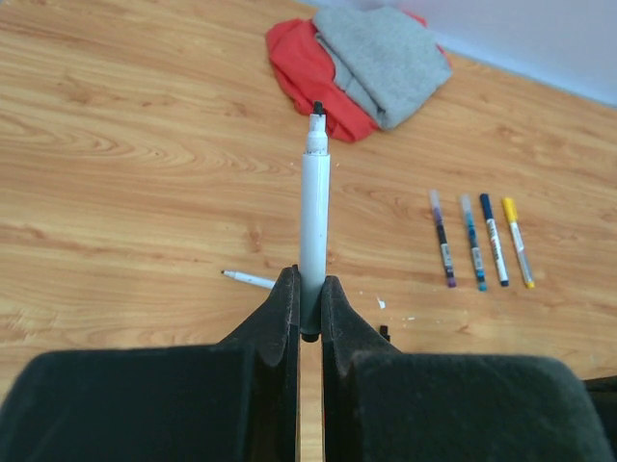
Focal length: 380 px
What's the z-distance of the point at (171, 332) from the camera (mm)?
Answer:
~365 millimeters
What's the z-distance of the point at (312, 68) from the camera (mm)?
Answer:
~513 millimeters
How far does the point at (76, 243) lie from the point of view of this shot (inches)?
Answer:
~14.4 inches
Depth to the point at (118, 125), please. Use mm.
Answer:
~426 millimeters
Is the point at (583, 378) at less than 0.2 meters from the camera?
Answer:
no
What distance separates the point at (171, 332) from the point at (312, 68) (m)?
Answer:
~0.380 meters
